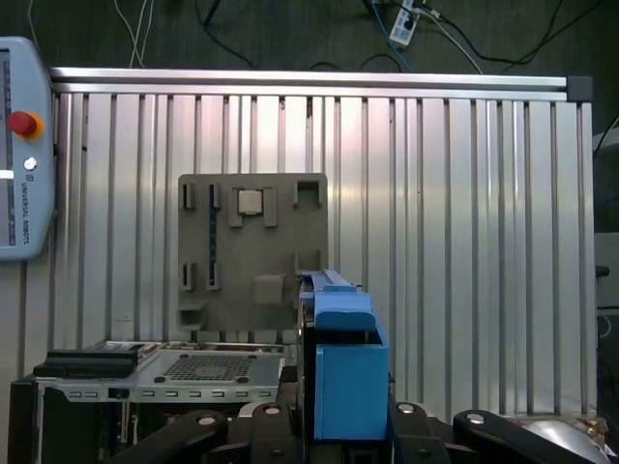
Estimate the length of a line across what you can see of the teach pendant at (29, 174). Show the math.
True size ≈ 28.8 cm
Opposite edges: (29, 43), (29, 258)
Size in pixels = 258 - 43 = 215 px
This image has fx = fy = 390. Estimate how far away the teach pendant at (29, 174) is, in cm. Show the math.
Depth = focal length * true size / size in pixels = 390 * 28.8 / 215 = 52.2 cm
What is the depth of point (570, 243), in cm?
55.5
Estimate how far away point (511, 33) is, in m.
1.432
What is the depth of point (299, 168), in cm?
54.8
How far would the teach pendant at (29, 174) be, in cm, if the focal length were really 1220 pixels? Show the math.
Depth = focal length * true size / size in pixels = 1220 * 28.8 / 215 = 163.4 cm
